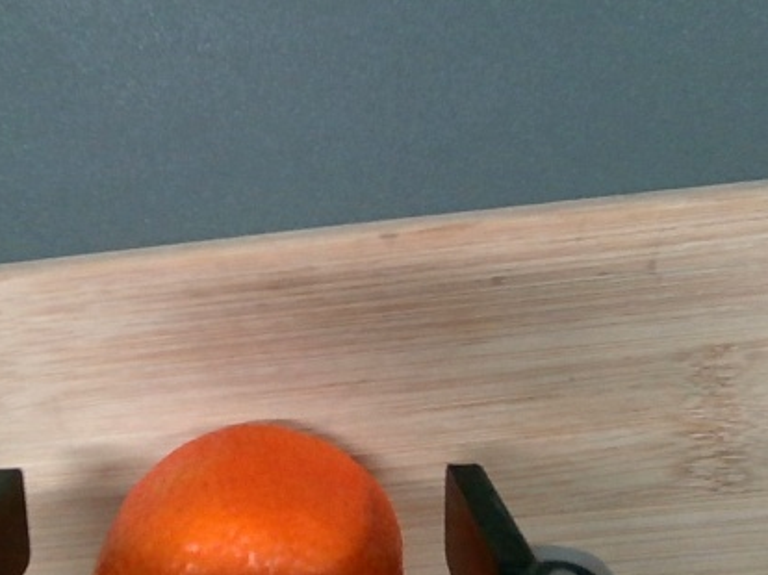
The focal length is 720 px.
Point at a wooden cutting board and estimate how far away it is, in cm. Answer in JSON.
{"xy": [652, 362], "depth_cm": 16.7}
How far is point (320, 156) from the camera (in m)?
0.177
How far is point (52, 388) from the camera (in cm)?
17.2
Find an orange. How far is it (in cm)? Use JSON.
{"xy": [251, 557], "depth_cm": 12.8}
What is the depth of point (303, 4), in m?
0.172
